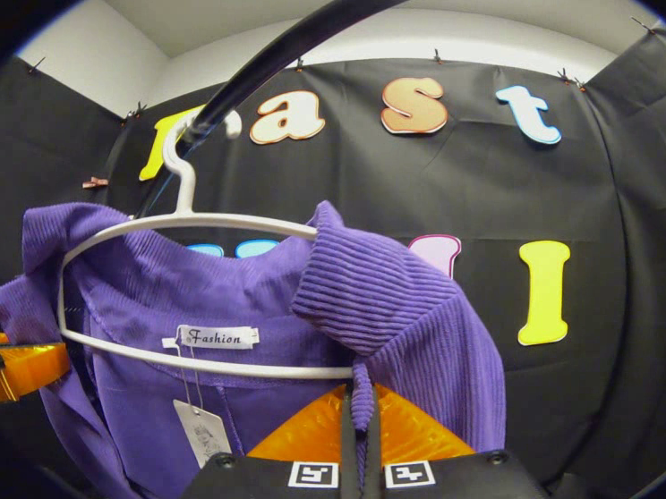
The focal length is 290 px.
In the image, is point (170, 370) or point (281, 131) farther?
point (281, 131)

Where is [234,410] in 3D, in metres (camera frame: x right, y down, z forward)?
(-0.065, 0.113, 0.147)

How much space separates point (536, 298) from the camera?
1.832ft

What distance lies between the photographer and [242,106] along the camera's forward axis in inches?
32.63

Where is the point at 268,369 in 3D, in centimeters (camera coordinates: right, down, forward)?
(-3.6, 7.3, 14.1)

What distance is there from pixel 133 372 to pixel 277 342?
0.397 ft

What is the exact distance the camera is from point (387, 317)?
0.410 feet

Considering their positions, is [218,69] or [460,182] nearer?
[460,182]

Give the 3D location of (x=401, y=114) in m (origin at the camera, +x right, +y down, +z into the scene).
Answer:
(0.186, -0.439, 0.723)

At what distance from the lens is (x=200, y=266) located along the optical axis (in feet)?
0.628

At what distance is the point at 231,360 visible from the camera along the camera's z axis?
153mm

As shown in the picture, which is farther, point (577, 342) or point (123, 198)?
point (123, 198)

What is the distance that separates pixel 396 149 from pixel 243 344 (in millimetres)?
687

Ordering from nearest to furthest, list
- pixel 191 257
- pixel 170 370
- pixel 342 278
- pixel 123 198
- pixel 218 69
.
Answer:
pixel 342 278, pixel 170 370, pixel 191 257, pixel 123 198, pixel 218 69

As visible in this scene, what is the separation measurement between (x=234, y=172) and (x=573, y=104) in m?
1.213

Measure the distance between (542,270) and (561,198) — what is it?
24.9cm

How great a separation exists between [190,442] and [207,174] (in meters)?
0.808

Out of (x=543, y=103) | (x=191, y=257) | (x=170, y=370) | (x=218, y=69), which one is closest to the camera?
(x=170, y=370)

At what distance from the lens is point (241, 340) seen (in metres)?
0.157

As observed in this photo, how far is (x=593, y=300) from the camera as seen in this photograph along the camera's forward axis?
1.708 ft

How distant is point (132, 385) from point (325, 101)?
893mm

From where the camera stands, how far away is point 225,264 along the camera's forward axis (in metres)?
0.201

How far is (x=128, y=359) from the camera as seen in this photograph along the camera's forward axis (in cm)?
15.5
